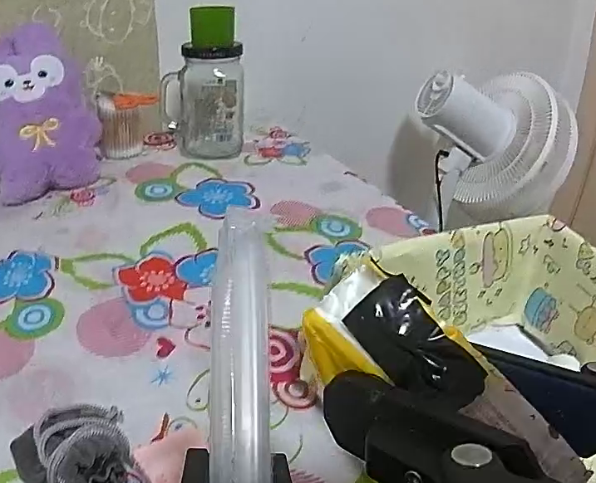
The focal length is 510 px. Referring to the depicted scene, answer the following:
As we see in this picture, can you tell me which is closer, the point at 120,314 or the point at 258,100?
the point at 120,314

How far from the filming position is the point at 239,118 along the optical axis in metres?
0.615

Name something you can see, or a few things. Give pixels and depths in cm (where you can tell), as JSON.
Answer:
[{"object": "glass jar", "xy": [212, 100]}, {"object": "grey knitted ball", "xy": [77, 458], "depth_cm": 21.4}, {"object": "clear plastic packet", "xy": [243, 417]}, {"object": "purple plush toy", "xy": [33, 117], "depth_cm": 49.6}, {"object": "flowered table", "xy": [58, 351], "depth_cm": 32.3}]

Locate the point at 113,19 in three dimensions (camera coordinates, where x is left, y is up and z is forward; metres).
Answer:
(0.230, 0.305, 0.606)

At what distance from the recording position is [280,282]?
41.1 cm

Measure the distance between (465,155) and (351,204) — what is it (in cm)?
39.5

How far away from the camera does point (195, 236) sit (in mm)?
463

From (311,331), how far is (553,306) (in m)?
0.292

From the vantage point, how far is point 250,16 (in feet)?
2.314

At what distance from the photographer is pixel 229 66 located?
0.576 metres

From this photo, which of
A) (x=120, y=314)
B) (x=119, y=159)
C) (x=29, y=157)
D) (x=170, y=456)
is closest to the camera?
(x=170, y=456)

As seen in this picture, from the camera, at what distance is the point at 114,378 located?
30.7 centimetres

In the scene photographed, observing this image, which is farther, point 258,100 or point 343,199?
point 258,100

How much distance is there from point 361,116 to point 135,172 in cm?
45.9

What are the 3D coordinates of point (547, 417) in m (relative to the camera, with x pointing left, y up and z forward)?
(-0.061, -0.038, 0.106)

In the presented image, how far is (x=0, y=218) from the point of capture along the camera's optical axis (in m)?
0.481

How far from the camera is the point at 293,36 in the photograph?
2.479ft

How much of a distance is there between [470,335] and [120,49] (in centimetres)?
55.9
